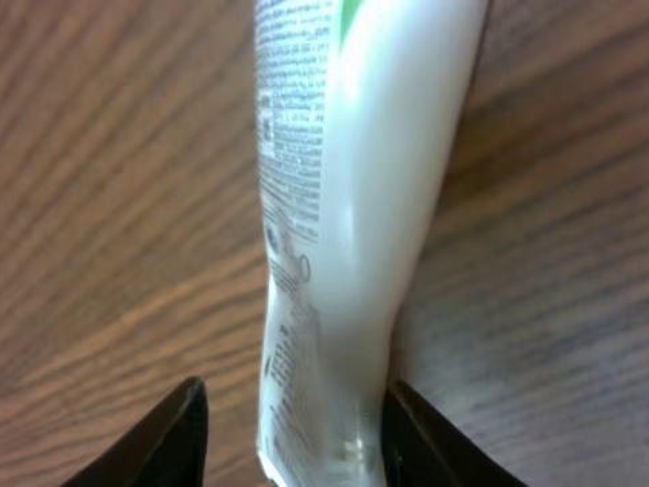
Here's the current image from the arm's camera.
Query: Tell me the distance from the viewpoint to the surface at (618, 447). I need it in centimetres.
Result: 13.8 centimeters.
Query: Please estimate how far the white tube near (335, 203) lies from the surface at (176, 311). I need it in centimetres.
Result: 8.7 centimeters.
